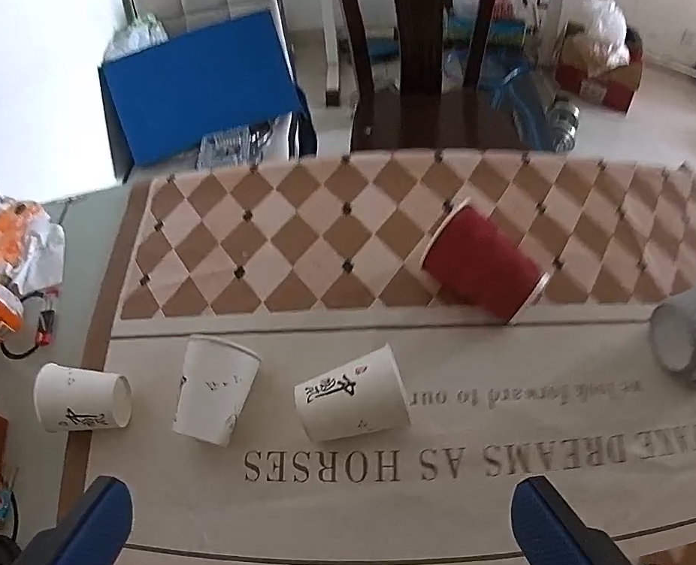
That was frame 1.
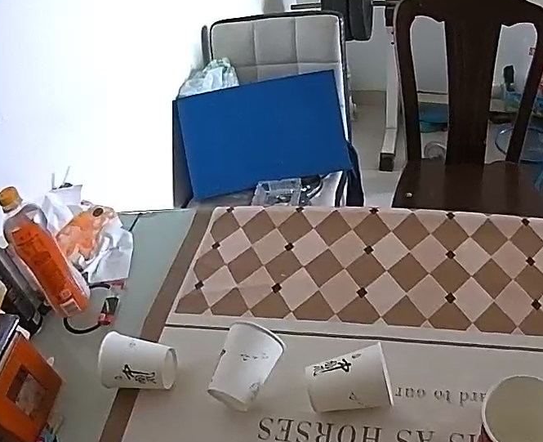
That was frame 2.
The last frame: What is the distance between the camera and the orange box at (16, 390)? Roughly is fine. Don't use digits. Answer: twenty-three inches
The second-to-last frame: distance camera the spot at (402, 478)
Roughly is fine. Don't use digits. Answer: fifteen inches
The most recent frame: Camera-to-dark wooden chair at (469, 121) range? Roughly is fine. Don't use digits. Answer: fifty-four inches
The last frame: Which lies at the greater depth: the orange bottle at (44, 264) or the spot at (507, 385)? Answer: the orange bottle at (44, 264)
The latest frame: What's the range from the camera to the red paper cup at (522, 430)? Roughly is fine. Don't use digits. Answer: seventeen inches
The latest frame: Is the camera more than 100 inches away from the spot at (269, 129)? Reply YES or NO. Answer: NO
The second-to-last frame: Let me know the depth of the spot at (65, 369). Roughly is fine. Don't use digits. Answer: sixteen inches
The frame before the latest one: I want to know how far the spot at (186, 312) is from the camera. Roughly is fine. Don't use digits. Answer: twenty inches
